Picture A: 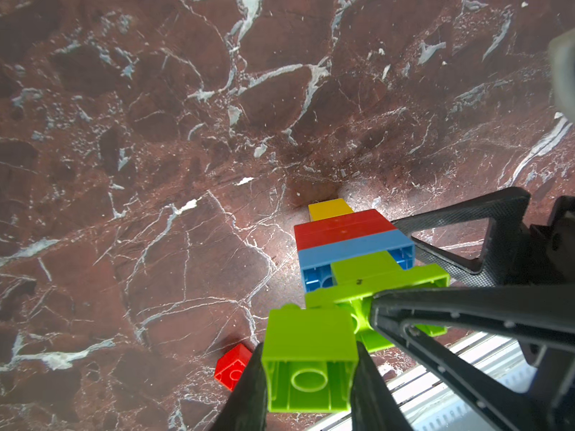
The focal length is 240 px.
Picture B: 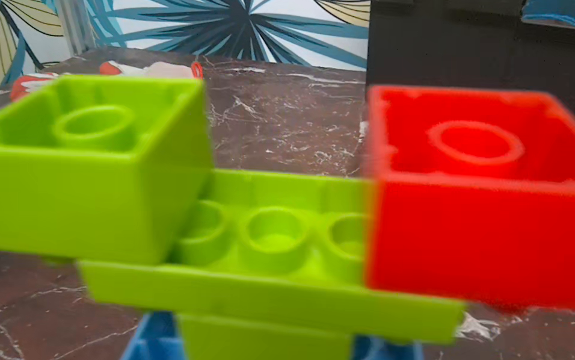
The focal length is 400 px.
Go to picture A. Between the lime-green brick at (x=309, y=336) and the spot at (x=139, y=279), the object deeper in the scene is the spot at (x=139, y=279).
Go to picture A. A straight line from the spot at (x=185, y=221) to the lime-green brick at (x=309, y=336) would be 17.1 centimeters long.
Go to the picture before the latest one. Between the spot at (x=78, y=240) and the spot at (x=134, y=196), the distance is 6.1 centimeters.
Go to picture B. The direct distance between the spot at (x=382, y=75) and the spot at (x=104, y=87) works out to 38.1 centimeters.
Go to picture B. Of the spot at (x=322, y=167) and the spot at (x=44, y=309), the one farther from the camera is the spot at (x=322, y=167).
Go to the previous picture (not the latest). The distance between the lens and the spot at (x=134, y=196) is 21.3 centimeters.
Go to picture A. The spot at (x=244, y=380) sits 7.4 centimeters from the camera.
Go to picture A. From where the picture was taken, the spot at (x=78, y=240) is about 22.2 centimeters away.
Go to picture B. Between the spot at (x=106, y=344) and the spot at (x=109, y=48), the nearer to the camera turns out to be the spot at (x=106, y=344).
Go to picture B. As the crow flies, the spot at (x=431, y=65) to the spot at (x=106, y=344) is 34.4 centimeters.
